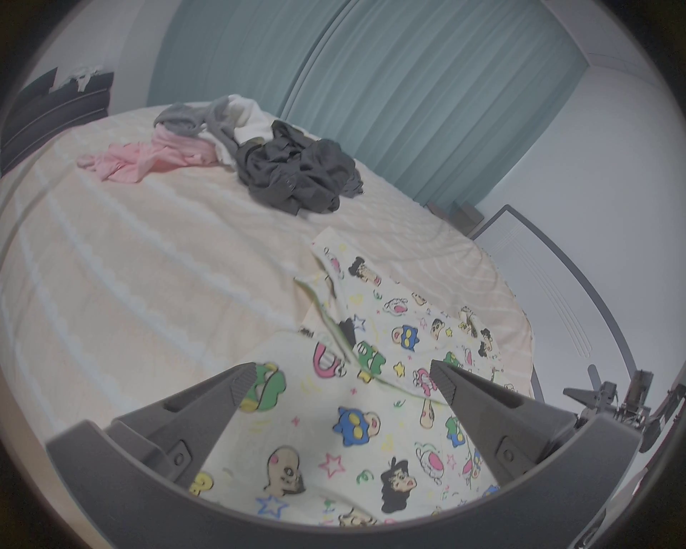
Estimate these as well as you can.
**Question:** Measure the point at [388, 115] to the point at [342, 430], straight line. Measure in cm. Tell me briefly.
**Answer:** Best guess: 157.7 centimeters.

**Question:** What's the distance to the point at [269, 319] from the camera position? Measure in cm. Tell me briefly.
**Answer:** Estimated at 19.4 centimeters.

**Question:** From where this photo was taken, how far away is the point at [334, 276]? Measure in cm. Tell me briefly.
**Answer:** The point at [334, 276] sits about 25.8 centimeters away.

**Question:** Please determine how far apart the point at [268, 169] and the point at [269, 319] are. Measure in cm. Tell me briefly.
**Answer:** Just about 24.9 centimeters.

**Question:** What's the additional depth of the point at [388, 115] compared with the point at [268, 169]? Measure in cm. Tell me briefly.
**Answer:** 75.1 centimeters.

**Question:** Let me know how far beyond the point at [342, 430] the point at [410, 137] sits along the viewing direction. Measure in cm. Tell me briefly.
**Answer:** Something like 96.4 centimeters.

